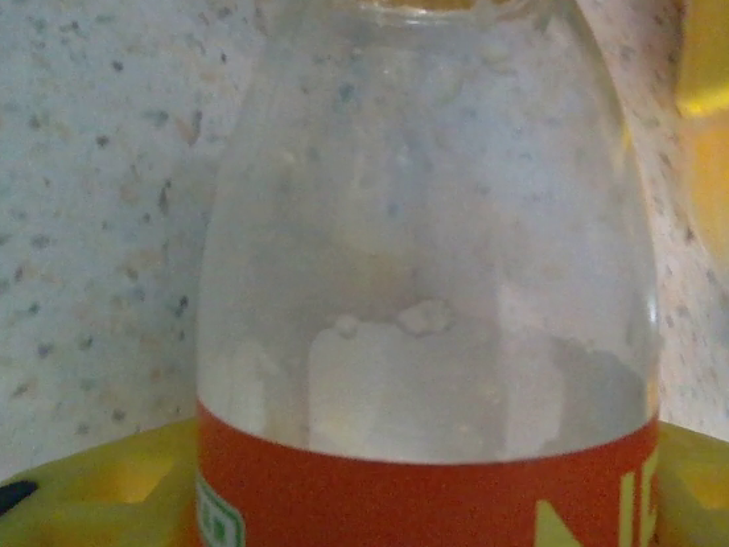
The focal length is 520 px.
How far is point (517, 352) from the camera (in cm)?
6.1
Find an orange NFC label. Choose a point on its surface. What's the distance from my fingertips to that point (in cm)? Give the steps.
Where the fingertips would meet: at (421, 432), depth ≈ 9.3 cm
Orange NFC label: at (275, 502), depth ≈ 5.5 cm
Ahead = object depth − fingertip depth = 5.5 − 9.3 = -3.8 cm
Right of the fingertips ≈ -1.6 cm
Down from the fingertips ≈ -0.6 cm
Total distance = √(ahead² + right² + down²) = √((-3.8)² + (-1.6)² + (-0.6)²) = 4.2 cm
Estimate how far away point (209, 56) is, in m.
0.090
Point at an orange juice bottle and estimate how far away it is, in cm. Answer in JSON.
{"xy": [428, 336], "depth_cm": 6.1}
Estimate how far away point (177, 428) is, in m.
0.079
